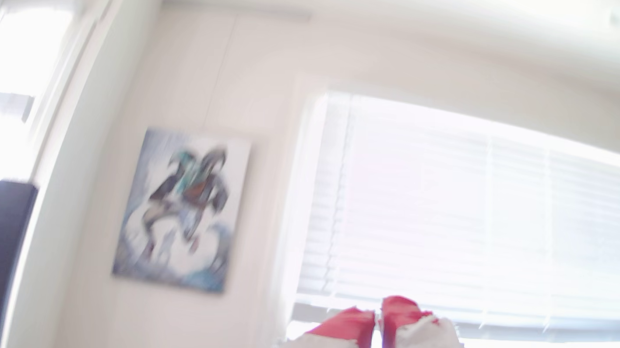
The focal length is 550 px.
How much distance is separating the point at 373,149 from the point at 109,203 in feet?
3.125

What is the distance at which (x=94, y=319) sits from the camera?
5.398ft

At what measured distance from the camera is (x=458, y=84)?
6.590ft

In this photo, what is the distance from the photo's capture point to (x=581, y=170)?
1.880 metres

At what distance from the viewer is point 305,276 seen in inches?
66.84

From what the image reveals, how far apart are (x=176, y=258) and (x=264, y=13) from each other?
3.497 feet

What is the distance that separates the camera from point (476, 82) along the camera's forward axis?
2018 millimetres

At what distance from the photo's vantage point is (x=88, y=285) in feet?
5.537

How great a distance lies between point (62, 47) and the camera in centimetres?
157.1

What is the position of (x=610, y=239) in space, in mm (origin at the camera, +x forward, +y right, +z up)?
(1777, 1147, -238)

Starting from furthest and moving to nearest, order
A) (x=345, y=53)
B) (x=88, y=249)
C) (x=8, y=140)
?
1. (x=345, y=53)
2. (x=88, y=249)
3. (x=8, y=140)

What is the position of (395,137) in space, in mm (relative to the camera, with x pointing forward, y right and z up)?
(1891, 300, 129)

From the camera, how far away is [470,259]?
174.2cm

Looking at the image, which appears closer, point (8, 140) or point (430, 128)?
point (8, 140)

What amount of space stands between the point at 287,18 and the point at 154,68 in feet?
1.880

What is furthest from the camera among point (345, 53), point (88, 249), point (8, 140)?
point (345, 53)

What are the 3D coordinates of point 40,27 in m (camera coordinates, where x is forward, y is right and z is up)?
(1.612, -0.962, 0.537)

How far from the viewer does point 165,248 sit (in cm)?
175.1

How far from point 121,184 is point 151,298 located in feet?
1.409

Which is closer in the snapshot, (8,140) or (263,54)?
(8,140)

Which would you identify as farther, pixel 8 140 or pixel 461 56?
pixel 461 56

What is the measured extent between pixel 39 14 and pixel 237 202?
1038mm

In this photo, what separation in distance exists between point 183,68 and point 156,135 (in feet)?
0.985
